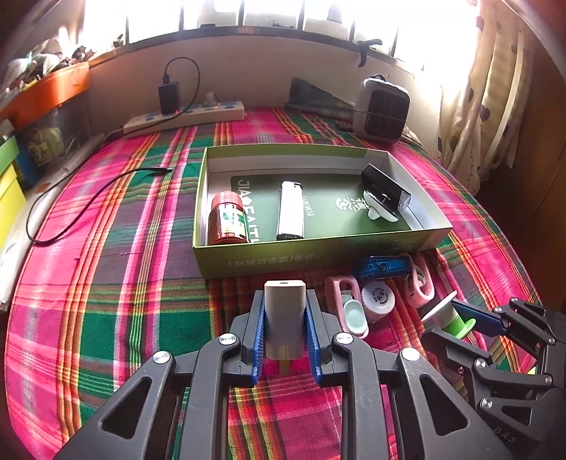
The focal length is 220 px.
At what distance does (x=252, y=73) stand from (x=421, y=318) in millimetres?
548

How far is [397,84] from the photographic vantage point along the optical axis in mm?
451

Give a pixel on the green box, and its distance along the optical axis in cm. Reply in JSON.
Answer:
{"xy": [318, 257], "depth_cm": 15.6}

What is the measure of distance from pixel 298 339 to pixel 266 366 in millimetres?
38

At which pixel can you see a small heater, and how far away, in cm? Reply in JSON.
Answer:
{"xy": [382, 113], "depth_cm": 33.6}

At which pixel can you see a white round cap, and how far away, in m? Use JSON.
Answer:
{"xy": [377, 301], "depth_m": 0.134}

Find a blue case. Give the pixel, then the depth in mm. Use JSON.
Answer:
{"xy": [384, 267], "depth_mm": 141}

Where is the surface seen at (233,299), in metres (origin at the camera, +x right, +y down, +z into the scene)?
(-0.034, 0.041, 0.144)

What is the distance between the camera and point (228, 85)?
15.87 inches

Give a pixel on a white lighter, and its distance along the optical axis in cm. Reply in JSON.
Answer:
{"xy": [291, 211], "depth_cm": 19.2}

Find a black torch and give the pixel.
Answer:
(386, 189)

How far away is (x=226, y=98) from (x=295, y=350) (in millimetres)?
530

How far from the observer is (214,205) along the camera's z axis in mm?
161

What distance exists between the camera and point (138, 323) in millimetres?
121

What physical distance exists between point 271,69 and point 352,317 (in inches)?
20.75

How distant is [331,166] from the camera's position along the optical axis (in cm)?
26.1

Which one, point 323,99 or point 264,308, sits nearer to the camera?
point 264,308

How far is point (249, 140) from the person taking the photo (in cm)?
30.2

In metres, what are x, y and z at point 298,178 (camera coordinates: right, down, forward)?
(0.019, -0.073, 0.247)

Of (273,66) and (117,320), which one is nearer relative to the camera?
(117,320)

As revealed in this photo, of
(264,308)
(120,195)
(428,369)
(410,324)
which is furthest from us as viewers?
(120,195)

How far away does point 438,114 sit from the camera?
1.744 ft

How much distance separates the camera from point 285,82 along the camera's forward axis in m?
0.427
